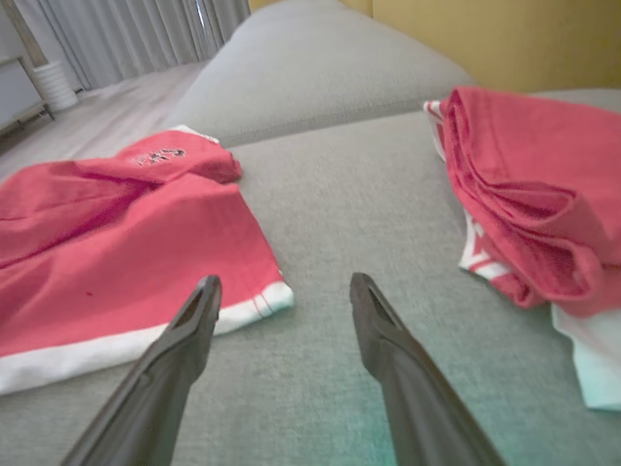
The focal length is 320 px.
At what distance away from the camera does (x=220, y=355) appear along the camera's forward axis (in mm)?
133

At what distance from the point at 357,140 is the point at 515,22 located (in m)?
0.353

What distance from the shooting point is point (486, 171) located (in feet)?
0.542

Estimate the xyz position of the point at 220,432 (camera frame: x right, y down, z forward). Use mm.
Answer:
(-33, 74, 110)

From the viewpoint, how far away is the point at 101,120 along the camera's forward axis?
6.975 feet

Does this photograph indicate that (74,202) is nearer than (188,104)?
Yes

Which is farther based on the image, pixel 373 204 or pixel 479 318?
pixel 373 204

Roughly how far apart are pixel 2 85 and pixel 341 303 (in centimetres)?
298.3

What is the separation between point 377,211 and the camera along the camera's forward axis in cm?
19.8

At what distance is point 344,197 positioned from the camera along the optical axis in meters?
0.214

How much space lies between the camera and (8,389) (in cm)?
12.6

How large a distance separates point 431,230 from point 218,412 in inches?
5.45

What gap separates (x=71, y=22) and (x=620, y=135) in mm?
4155

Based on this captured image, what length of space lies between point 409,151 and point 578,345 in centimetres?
17.6

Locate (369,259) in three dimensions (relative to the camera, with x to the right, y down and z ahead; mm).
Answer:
(30, 14, 168)

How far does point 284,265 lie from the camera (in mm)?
171

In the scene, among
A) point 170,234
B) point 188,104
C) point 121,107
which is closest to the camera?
point 170,234

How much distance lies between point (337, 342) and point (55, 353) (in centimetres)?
13.0

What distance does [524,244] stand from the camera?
135 mm

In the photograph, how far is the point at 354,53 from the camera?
2.028 ft

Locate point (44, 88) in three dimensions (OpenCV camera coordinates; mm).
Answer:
(-2171, -1197, 2459)

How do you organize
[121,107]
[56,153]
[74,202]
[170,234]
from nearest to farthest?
[170,234], [74,202], [56,153], [121,107]

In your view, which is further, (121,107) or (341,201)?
(121,107)
